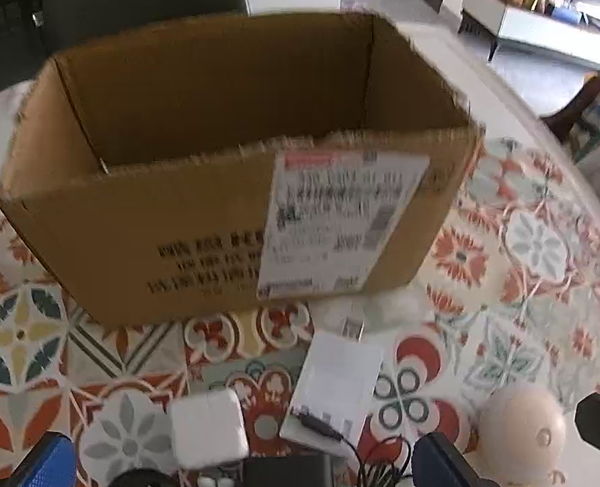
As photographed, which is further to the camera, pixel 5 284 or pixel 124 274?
pixel 5 284

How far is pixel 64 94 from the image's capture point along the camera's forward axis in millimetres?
255

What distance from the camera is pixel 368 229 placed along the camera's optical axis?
22.7 centimetres

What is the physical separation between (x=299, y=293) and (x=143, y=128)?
17.7cm

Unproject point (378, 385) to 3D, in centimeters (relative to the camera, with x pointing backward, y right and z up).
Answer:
(-26.3, 5.4, -9.3)

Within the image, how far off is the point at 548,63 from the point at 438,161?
2.845 meters

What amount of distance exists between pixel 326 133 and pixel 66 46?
0.592 m

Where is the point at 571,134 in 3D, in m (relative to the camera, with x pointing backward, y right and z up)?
(-0.495, 0.395, 0.175)

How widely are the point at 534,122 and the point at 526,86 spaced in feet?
6.291

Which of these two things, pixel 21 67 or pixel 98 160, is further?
pixel 21 67

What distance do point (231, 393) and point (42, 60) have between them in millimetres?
1612

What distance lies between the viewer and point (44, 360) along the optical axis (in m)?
0.259

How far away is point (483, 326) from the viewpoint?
294 millimetres

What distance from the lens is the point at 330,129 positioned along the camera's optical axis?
0.346 meters

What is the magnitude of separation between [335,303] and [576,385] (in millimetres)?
214

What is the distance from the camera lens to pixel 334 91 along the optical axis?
1.028ft

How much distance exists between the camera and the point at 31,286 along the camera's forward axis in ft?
0.970

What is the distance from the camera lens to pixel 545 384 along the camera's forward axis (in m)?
0.268

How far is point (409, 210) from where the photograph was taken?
0.220m

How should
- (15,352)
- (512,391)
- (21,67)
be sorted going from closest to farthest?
1. (512,391)
2. (15,352)
3. (21,67)

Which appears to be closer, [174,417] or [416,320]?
[174,417]

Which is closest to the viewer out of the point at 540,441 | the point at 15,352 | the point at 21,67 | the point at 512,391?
the point at 540,441

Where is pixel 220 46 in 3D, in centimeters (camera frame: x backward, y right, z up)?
(-26.3, -5.0, 14.0)
